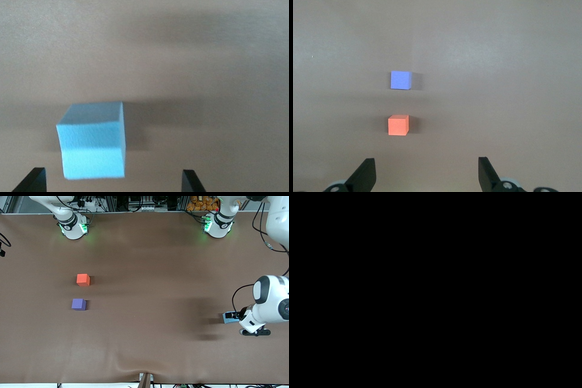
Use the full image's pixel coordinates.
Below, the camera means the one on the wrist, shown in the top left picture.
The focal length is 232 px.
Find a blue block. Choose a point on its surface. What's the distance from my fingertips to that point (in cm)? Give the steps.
Where the fingertips would meet: at (114, 183), depth: about 16.4 cm
Blue block: at (92, 140), depth: about 21.2 cm
Ahead = object depth - fingertip depth = 21.2 - 16.4 = 4.8 cm
Right of the fingertips: about -2.3 cm
Down from the fingertips: about -2.1 cm
Straight-line distance = sqrt(ahead^2 + right^2 + down^2) = sqrt(4.8^2 + (-2.3)^2 + (-2.1)^2) = 5.7 cm
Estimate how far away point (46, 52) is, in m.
0.25
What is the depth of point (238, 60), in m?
0.25
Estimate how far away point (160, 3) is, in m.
0.23
